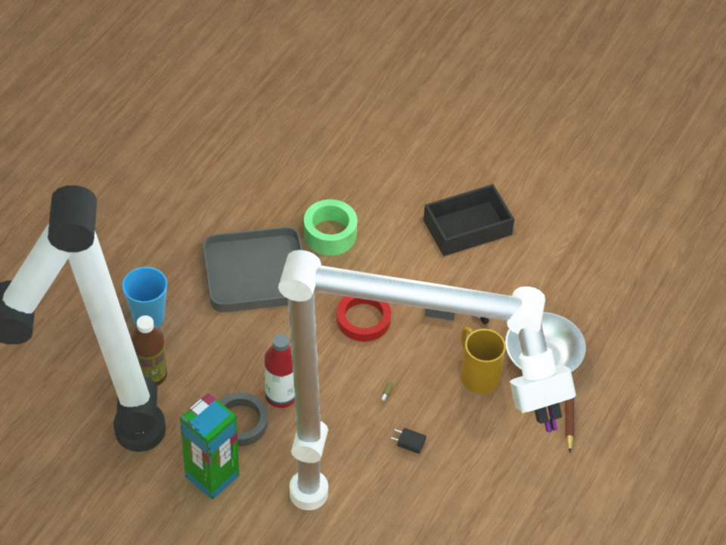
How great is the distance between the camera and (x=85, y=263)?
2.700 m

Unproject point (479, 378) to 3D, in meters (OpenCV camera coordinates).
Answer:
(0.221, 0.201, 3.188)

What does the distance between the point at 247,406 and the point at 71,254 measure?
2.057ft

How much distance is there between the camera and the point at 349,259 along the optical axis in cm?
341.5

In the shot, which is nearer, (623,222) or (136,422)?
(136,422)

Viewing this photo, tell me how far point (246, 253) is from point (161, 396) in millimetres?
374

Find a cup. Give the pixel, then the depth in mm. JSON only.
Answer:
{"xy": [146, 294], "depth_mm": 3297}

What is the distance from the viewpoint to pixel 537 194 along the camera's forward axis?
11.602 ft

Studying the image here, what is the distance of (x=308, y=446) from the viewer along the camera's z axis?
2896 millimetres

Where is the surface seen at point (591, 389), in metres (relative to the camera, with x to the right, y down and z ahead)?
(0.438, 0.224, 3.242)

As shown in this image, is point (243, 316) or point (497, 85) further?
point (497, 85)

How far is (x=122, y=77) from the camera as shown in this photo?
3.701 meters

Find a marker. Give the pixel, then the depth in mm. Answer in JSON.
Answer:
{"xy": [569, 421], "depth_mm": 3176}

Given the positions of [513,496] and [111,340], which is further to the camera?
[513,496]

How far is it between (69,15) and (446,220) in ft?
3.331

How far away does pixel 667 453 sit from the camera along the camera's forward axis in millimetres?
3161

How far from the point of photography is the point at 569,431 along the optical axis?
10.379ft

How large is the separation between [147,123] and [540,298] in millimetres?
1237

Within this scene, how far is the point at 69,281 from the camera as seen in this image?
3.357 metres
